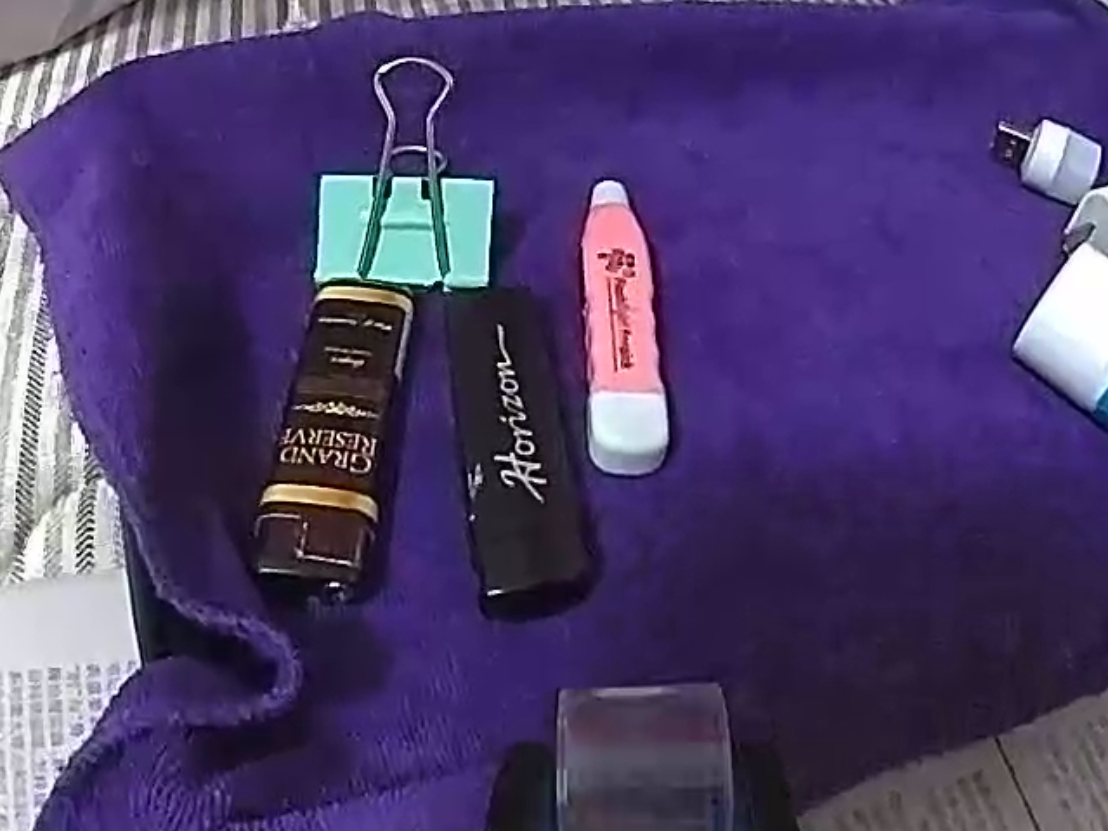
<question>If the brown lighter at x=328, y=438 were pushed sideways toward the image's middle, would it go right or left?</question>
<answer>Right.</answer>
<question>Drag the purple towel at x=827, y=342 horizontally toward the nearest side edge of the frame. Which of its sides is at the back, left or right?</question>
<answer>Left.</answer>
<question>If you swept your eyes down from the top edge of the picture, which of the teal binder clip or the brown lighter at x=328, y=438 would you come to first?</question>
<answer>The teal binder clip.</answer>
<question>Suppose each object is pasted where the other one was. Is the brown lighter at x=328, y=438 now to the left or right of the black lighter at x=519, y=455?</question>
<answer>Right.</answer>
